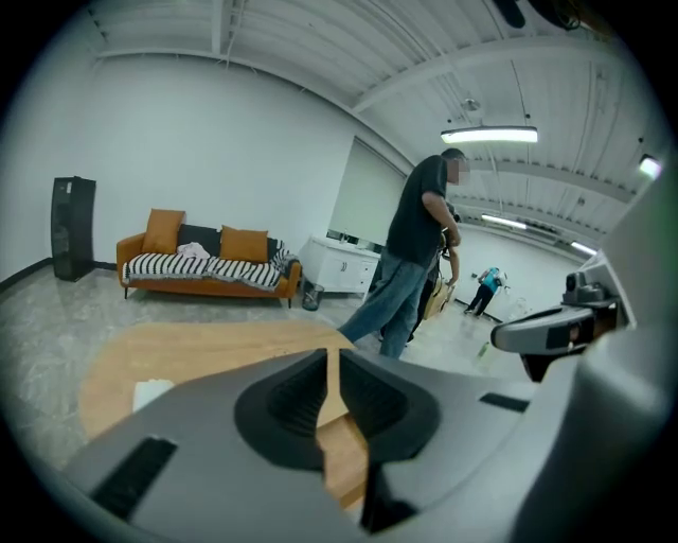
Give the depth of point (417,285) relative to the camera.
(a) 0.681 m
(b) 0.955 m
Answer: b
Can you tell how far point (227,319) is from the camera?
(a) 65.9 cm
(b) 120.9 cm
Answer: b
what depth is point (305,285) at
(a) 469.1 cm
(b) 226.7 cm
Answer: b
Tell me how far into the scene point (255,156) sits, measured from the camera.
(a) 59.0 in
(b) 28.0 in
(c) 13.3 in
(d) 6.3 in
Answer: a
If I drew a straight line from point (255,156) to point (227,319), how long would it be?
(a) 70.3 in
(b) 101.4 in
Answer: a
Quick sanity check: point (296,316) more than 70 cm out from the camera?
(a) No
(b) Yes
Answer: b
